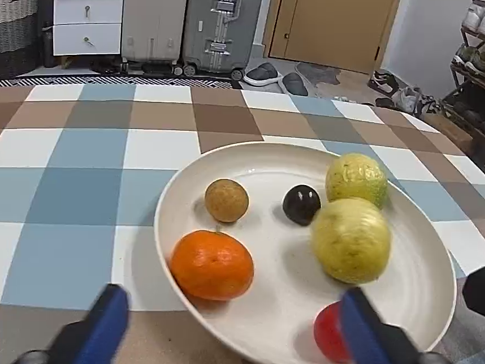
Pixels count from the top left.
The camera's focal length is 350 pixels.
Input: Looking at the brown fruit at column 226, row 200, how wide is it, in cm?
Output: 2.9 cm.
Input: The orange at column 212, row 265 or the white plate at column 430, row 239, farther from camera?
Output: The white plate.
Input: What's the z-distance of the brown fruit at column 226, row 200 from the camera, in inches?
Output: 9.2 in.
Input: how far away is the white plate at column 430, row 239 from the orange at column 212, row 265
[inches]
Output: 6.9 in.
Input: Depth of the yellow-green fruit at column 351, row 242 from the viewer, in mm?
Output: 200 mm.
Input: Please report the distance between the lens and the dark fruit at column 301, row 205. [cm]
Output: 25.0 cm.
